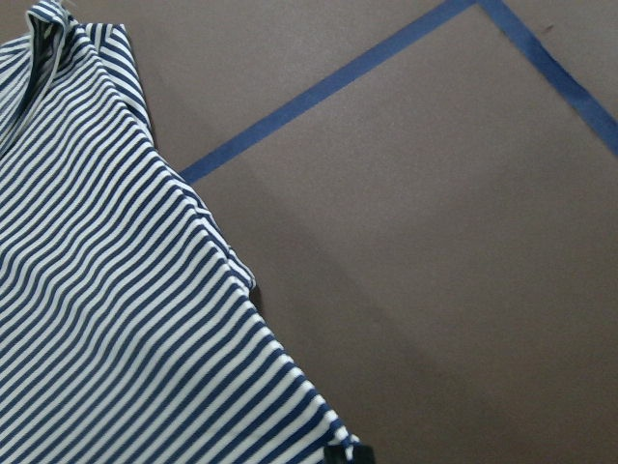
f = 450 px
**The point at (403, 130) to the point at (418, 323), how far, in inches? Roughly is fine. Digits only.**
4

**Report the depth value at the point at (403, 130). (in inches) Roughly is fine. Digits only.**
8

**How far would I have to move to get from the point at (536, 133) to the point at (341, 293) in a straight line, in inches? Roughly is fine. Digits only.**
4

**distance from camera to the point at (418, 323), in inches? Roughly is fine. Digits only.**
7

**Need depth of the point at (421, 225) from the camera. (in inches) Roughly is fine. Digits only.**
8

**Say the depth of the point at (422, 297). (in inches) Roughly is fine. Digits only.**
8

